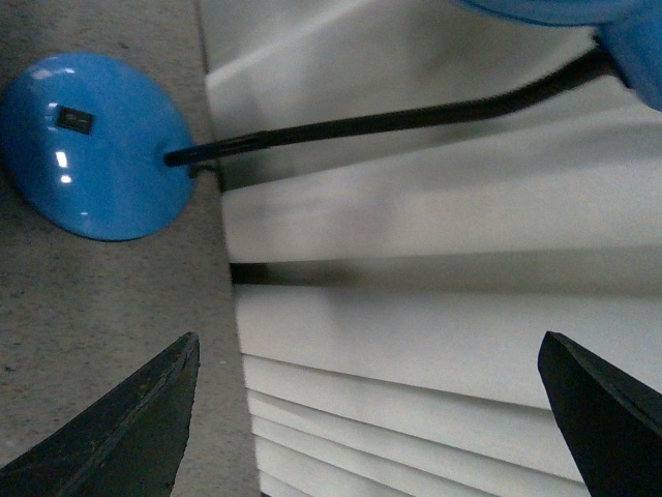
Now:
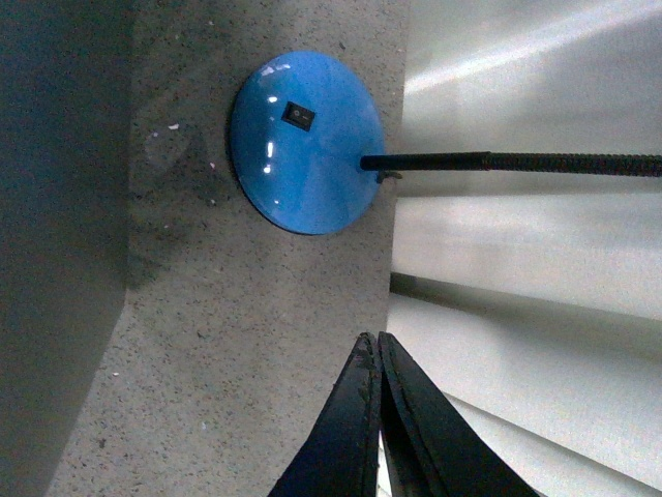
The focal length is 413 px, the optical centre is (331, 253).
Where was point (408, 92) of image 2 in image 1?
[212, 86]
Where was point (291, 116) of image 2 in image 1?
[66, 121]
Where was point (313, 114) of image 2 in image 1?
[92, 116]
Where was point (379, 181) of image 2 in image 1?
[192, 176]
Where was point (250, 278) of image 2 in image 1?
[62, 296]
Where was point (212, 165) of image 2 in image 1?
out of view
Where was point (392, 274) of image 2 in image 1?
[232, 265]
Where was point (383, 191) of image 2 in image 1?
[200, 185]
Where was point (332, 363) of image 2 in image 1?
hidden
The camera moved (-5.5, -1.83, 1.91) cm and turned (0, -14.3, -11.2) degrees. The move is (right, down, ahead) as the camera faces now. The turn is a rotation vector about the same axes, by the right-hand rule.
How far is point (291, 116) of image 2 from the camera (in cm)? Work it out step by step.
In image 1: (66, 121)
Lens distortion: small
Corrected for the turn = (66, 121) rotated by (0, 14.3, 11.2) degrees = (219, 101)
Shift in x = 219 − 291 = -72 px
Pixels from centre = 219 − 331 = -112 px
Depth = (focal length × move right − pixels from centre × move ahead) ÷ shift = (413 × (-5.5) − (-112) × 1.91) ÷ (-72) = (-2271.5 − (-213.92)) ÷ (-72) = -2057.58 ÷ (-72) = 28.6 cm
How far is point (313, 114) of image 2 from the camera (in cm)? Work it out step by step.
In image 1: (92, 116)
Lens distortion: small
Corrected for the turn = (92, 116) rotated by (0, 14.3, 11.2) degrees = (241, 99)
Shift in x = 241 − 313 = -72 px
Pixels from centre = 241 − 331 = -90 px
Depth = (focal length × move right − pixels from centre × move ahead) ÷ shift = (413 × (-5.5) − (-90) × 1.91) ÷ (-72) = (-2271.5 − (-171.9)) ÷ (-72) = -2099.6 ÷ (-72) = 29.2 cm
